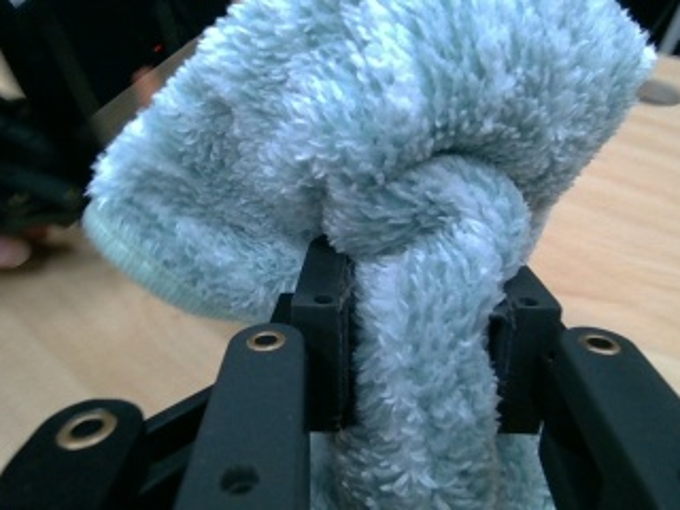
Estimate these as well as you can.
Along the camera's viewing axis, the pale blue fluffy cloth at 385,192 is 3.3 in out.
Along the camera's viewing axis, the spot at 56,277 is 9.4 in out.
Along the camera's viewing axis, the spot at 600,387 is 2.4 in out.
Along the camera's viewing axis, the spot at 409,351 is 3.2 in out.
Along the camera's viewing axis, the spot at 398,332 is 3.2 in out.
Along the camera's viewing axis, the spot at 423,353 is 3.1 in out.
